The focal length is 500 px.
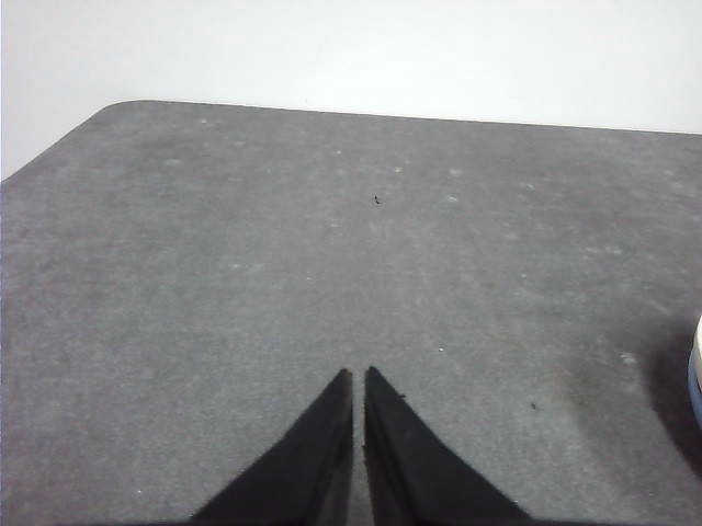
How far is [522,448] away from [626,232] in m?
0.29

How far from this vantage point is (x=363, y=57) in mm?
680

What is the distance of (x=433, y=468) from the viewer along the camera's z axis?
7.8 centimetres

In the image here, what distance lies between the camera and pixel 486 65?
69.2cm

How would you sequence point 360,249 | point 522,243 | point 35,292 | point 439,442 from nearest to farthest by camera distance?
point 439,442
point 35,292
point 360,249
point 522,243

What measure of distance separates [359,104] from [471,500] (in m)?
0.70

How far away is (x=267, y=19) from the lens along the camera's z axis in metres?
0.65

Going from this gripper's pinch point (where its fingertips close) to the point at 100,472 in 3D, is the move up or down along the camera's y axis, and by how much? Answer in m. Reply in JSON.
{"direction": "down", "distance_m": 0.067}

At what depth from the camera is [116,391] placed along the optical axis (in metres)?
0.27

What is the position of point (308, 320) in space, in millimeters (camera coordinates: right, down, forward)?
(-33, 38, 328)

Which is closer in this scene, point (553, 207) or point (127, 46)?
point (553, 207)

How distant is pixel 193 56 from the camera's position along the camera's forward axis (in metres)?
0.67

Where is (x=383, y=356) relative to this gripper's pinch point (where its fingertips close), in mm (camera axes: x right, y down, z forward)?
(14, 27, 181)

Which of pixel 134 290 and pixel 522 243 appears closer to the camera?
pixel 134 290

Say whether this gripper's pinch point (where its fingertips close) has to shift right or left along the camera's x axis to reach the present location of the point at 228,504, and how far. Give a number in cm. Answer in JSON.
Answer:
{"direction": "left", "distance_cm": 1.9}

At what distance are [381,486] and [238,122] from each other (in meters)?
0.62

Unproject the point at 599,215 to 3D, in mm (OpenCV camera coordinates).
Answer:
(237, -48, 494)

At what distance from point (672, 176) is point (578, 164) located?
0.358 ft

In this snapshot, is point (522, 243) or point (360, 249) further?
point (522, 243)

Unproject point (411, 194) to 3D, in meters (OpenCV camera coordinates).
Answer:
(0.053, -0.070, 0.505)

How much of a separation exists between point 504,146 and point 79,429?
0.57 meters

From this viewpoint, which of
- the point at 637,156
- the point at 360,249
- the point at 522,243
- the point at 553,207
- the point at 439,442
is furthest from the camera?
the point at 637,156

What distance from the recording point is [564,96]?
28.38 inches

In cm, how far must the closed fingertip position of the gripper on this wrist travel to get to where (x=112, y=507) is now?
16.1

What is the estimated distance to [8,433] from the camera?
24.3 cm

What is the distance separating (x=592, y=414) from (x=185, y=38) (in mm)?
641

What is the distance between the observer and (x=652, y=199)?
1.756 ft
